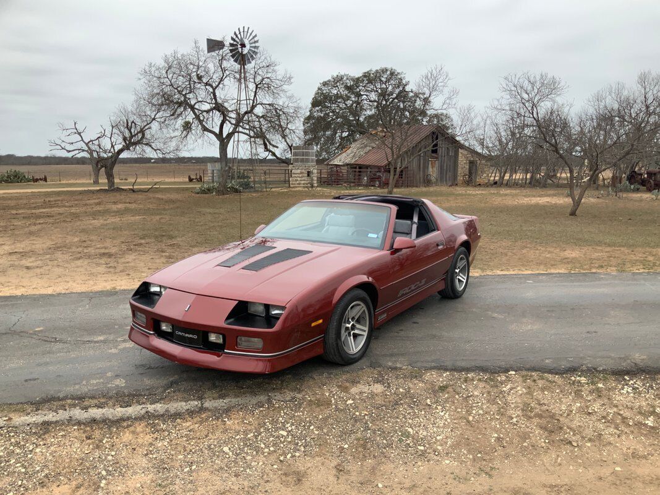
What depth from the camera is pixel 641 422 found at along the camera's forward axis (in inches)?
124

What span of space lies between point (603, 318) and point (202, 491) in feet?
14.8

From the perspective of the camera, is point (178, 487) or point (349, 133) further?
point (349, 133)

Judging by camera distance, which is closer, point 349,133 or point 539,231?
point 539,231

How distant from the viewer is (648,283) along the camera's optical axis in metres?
6.86

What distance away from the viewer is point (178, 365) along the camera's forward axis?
13.0ft

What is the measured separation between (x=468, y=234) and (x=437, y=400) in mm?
3246

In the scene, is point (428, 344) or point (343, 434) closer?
point (343, 434)

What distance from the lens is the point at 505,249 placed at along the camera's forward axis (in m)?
10.6

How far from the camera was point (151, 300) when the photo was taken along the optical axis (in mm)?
3854

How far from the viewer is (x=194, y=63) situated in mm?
30016

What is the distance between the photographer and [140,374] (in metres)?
3.80

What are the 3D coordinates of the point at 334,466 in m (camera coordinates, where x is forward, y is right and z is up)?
(2.70, 0.02, -1.20)

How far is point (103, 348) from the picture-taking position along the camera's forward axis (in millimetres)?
4344

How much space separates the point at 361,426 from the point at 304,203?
2.93m

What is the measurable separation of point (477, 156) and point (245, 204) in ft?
89.3

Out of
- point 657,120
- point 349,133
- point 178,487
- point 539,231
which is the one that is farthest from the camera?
point 349,133

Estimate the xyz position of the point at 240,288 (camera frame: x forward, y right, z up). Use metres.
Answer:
(3.52, -0.64, -0.30)

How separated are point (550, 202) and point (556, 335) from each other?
23.1 m

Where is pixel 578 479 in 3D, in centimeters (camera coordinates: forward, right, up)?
(258, 131, -122)

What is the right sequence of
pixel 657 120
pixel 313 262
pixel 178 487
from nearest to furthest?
pixel 178 487 < pixel 313 262 < pixel 657 120

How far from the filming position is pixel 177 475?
261 centimetres

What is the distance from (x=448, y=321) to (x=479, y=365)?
3.79 ft
